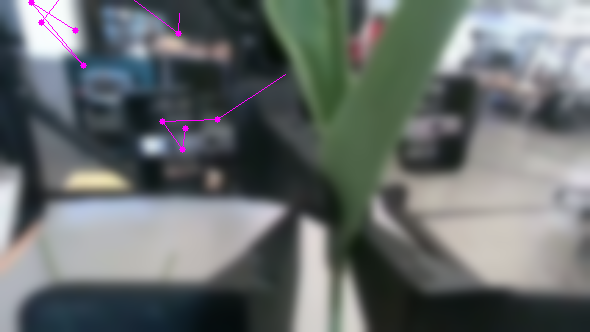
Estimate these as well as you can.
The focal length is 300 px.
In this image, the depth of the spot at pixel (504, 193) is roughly 10.1ft.
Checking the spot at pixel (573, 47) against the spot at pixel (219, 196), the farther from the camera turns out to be the spot at pixel (573, 47).
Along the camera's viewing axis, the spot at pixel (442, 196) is 9.3ft out.
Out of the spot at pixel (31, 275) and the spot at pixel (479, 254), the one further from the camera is the spot at pixel (479, 254).
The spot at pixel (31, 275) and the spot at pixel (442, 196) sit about 9.8ft from each other.
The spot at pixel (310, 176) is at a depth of 0.3ft.
